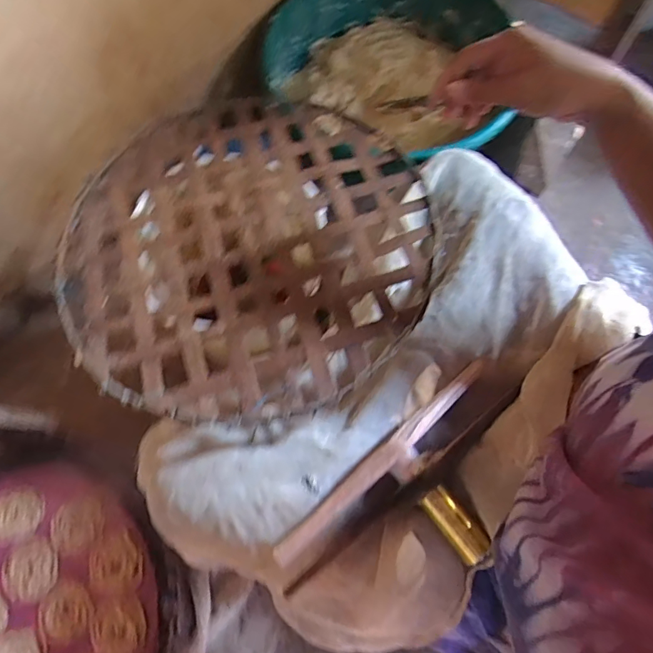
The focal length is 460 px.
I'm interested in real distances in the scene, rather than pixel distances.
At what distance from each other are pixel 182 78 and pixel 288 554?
712 millimetres

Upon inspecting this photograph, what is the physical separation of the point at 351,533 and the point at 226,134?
1.620ft

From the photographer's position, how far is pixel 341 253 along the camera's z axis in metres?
0.519

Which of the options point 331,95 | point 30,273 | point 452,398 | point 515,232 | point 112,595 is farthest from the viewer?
point 331,95

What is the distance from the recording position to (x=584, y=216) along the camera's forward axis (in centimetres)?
85.6

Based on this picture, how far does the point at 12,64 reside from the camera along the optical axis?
0.557 metres

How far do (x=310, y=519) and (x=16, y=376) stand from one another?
58.2 centimetres

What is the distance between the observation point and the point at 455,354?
525 mm

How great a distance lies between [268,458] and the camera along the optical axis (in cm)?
46.7

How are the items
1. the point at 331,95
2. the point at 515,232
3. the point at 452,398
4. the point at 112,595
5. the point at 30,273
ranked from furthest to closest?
the point at 331,95 > the point at 30,273 > the point at 112,595 > the point at 515,232 > the point at 452,398

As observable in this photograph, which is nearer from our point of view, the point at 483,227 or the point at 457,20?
the point at 483,227

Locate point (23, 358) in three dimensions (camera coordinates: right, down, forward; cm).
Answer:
(-48.2, 5.2, 75.0)

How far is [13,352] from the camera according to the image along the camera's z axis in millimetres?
742

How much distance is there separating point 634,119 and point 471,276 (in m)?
0.217

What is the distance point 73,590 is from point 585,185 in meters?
1.062

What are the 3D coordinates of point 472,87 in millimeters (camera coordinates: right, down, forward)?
(126, -205, 398)

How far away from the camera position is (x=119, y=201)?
56.0 centimetres

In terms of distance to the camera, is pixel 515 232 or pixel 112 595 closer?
pixel 515 232

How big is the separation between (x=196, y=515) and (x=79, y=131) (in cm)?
55.8

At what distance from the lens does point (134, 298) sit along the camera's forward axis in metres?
0.514

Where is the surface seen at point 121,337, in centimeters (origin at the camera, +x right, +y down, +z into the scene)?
(-21.4, 1.2, 49.2)

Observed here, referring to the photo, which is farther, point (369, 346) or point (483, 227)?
point (483, 227)

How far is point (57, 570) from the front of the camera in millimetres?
625
